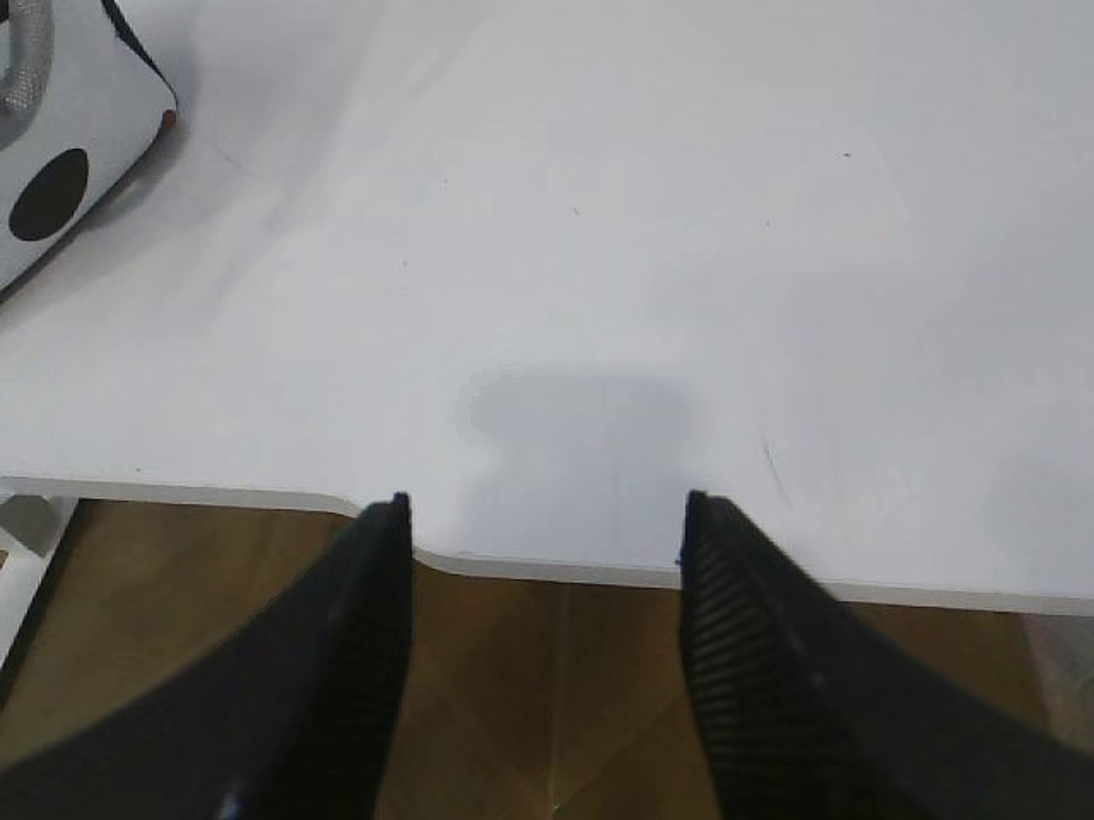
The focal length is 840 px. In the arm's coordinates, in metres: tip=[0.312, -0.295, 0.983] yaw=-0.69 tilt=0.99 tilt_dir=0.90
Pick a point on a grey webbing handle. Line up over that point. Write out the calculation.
Grey webbing handle: at (24, 81)
Where the gripper would land: (552, 766)
Offset right in the picture ≈ -0.205 m
Offset up in the picture ≈ 0.241 m
Picture right, in the arm's axes = (cos(yaw), sin(yaw)) = (cos(-0.69), sin(-0.69)) = (0.771, -0.637)
Picture up, in the arm's axes = (-sin(yaw), cos(yaw)) = (0.637, 0.771)
Move = offset right × picture right + offset up × picture up = -0.205 × (0.771, -0.637) + 0.241 × (0.637, 0.771) = (-0.005, 0.316) m
New position = tip + move = (0.312, -0.295) + (-0.005, 0.316) = (0.307, 0.021) m
Distance to move = √((-0.005)² + 0.316²) = 0.316 m
Lined up before moving (within 0.02 m)? 0.316 ≥ 0.02, so no
